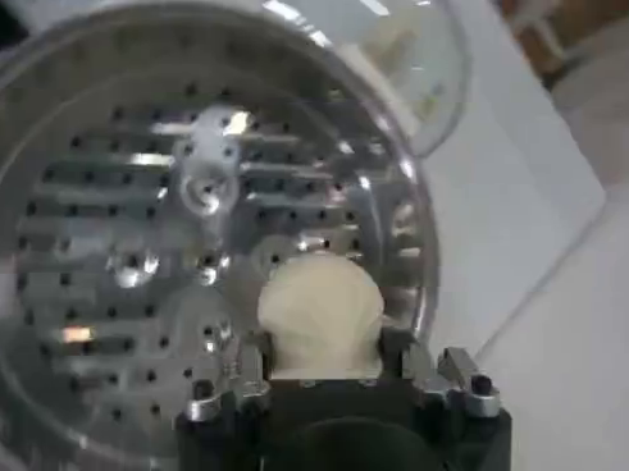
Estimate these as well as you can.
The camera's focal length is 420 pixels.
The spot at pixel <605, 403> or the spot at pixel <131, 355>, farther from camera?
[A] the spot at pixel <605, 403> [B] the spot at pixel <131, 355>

A

